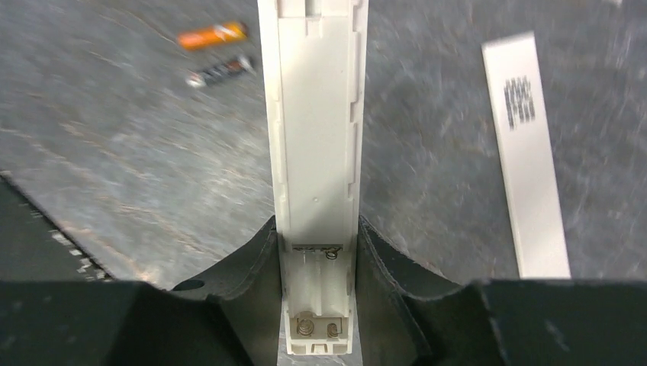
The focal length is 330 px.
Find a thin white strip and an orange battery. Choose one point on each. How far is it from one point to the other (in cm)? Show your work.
Thin white strip: at (508, 52), depth ~ 19.4 cm
Orange battery: at (227, 32), depth ~ 20.6 cm
Gap in the image plane ~ 17.1 cm
Depth gap = 20.6 - 19.4 = 1.2 cm
Straight-line distance = sqrt(gap in the image plane**2 + depth gap**2) = sqrt(17.1**2 + 1.2**2) = 17.1 cm
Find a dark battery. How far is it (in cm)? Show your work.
Location: (210, 76)
Opposite edges: (187, 82), (251, 61)
Size in pixels = sqrt((251 - 187)**2 + (82 - 61)**2) = 67 px
Physical size ~ 4.7 cm
Distance from the camera = focal length * physical size / size in pixels = 330 * 4.7 / 67 = 23.1 cm
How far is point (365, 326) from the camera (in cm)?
10.5
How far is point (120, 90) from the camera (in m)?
0.229
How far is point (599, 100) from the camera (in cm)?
19.3
